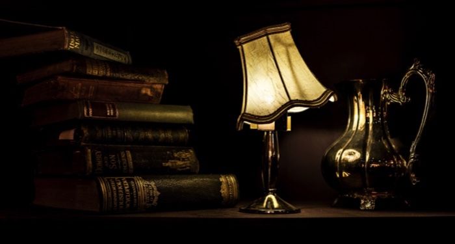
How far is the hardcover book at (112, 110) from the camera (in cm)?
113.6
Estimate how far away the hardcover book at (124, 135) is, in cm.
113.4
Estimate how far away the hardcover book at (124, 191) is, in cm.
107.0
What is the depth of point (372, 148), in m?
1.140
